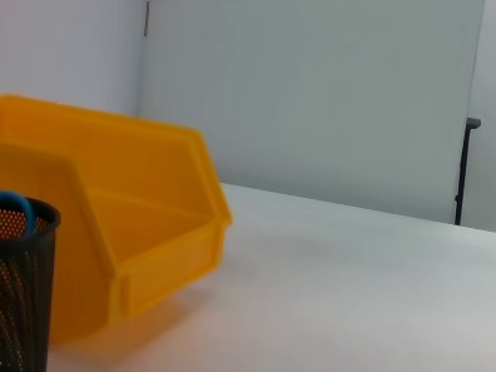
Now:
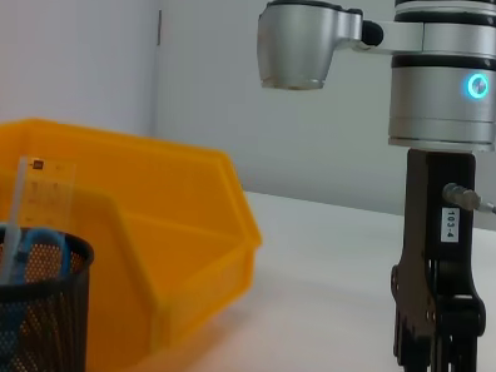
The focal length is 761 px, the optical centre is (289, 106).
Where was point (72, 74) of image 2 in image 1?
[53, 56]
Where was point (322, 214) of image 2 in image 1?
[302, 207]
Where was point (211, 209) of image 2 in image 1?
[181, 187]
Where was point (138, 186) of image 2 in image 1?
[110, 163]
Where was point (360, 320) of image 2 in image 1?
[330, 304]
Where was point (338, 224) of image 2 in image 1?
[318, 217]
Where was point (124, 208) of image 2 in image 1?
[96, 185]
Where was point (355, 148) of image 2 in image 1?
[338, 143]
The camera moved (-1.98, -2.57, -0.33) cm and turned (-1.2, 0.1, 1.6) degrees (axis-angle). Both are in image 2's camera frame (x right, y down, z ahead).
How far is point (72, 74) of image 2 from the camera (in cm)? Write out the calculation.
In image 1: (53, 56)
Lens distortion: small
Corrected for the turn = (53, 56) rotated by (1.2, -0.1, -1.6) degrees = (50, 47)
Disparity in y = 47 − 74 = -27 px
Pixels from centre = 47 − 106 = -59 px
Depth = (focal length × move down − pixels from centre × move ahead) ÷ disparity = (761 × (-2.57) − (-59) × (-0.33)) ÷ (-27) = (-1955.77 − 19.47) ÷ (-27) = -1975.24 ÷ (-27) = 73.2 cm
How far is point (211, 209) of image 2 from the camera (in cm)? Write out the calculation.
In image 1: (181, 187)
Lens distortion: small
Corrected for the turn = (181, 187) rotated by (1.2, -0.1, -1.6) degrees = (182, 174)
Disparity in y = 174 − 209 = -35 px
Pixels from centre = 174 − 106 = 68 px
Depth = (focal length × move down − pixels from centre × move ahead) ÷ disparity = (761 × (-2.57) − 68 × (-0.33)) ÷ (-35) = (-1955.77 − (-22.44)) ÷ (-35) = -1933.33 ÷ (-35) = 55.2 cm
